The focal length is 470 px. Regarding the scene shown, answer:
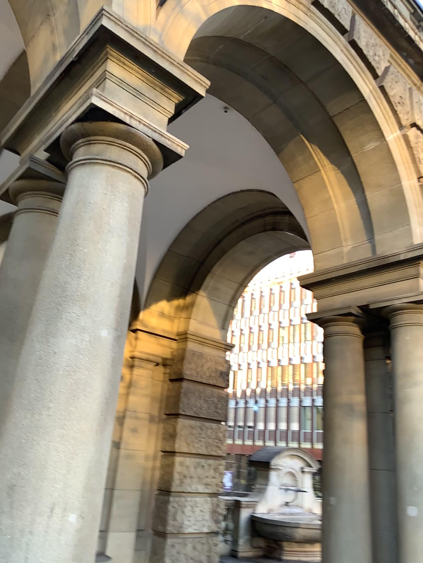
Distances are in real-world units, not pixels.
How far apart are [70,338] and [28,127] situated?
1525 millimetres

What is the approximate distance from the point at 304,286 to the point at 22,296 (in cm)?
304

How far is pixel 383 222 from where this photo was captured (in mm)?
4254

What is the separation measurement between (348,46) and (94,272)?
3.18 metres

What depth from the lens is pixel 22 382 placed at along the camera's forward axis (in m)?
1.88

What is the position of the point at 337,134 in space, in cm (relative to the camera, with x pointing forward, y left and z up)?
(433, -117, 131)

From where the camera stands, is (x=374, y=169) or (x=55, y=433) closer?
(x=55, y=433)

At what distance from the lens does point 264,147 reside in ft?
15.8

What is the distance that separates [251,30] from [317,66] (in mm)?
735

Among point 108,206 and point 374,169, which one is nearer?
point 108,206

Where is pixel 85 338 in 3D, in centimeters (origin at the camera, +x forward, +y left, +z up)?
(176, 47, -24)

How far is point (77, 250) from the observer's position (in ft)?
6.20

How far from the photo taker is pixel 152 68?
2.23m

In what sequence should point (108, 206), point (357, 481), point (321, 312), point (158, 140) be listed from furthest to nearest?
point (321, 312)
point (357, 481)
point (158, 140)
point (108, 206)

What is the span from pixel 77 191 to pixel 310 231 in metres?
3.28

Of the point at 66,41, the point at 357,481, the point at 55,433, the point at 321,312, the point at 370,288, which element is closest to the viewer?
the point at 55,433

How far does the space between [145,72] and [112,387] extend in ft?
4.79

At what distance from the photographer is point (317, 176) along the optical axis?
15.3ft

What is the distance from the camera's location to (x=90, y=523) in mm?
1604

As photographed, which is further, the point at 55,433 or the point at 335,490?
the point at 335,490

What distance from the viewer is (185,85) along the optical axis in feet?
7.56

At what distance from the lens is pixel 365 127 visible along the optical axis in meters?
4.12

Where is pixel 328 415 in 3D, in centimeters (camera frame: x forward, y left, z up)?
(408, -103, -122)
